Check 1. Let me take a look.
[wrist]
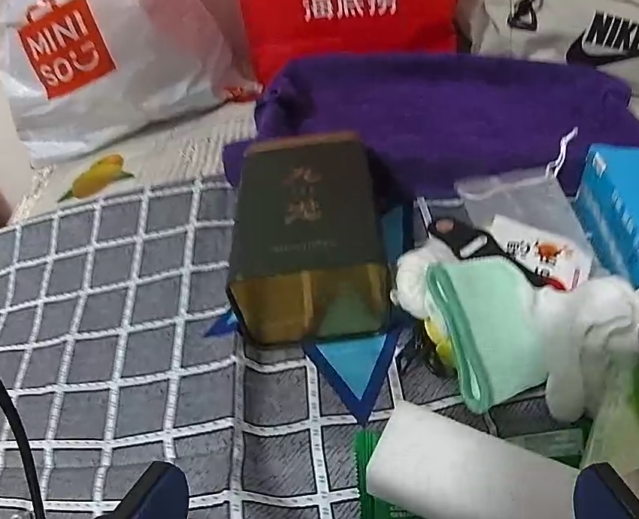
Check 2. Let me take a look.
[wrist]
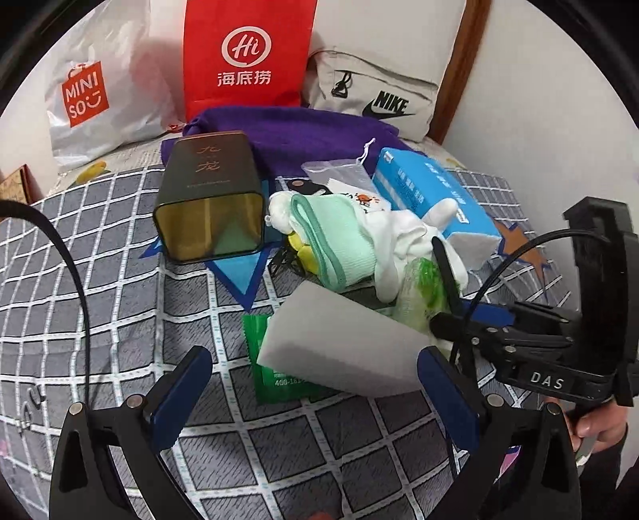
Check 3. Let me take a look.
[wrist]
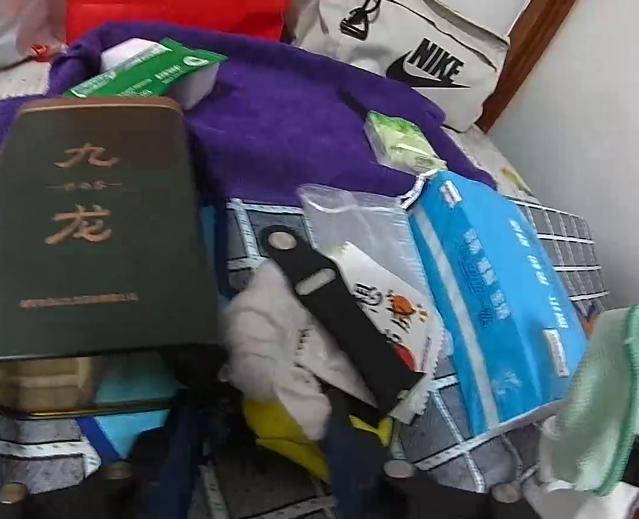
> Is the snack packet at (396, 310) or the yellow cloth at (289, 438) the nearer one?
yellow cloth
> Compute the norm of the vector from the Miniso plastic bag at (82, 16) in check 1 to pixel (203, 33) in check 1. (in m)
0.14
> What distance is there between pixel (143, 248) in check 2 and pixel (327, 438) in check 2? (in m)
0.20
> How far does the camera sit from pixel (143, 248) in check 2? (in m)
0.17
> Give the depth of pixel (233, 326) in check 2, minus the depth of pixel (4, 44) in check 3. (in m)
-0.04
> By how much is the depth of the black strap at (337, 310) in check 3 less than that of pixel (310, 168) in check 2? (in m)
0.10
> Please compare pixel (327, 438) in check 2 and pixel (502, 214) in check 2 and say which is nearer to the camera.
pixel (327, 438) in check 2
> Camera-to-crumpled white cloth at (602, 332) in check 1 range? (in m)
0.18
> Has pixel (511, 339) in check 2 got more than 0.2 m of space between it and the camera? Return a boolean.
false
